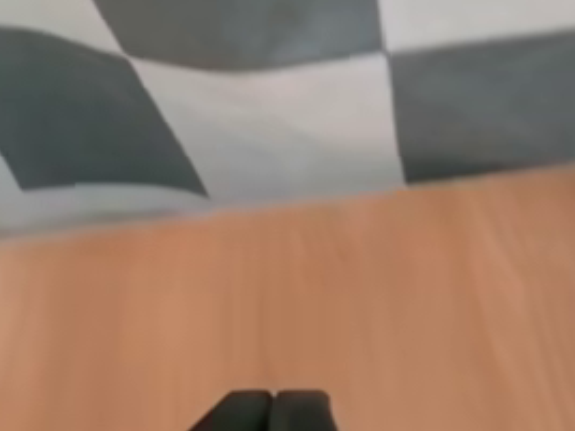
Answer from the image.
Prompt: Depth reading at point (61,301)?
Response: 46.9 cm

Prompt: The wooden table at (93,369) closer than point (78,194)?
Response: yes

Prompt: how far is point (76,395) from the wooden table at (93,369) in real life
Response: 1.6 cm

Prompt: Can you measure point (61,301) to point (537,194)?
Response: 27.3 cm

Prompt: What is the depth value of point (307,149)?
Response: 49.7 cm

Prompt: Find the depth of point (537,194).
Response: 47.0 cm

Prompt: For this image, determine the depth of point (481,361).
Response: 38.9 cm

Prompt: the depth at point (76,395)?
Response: 41.6 cm

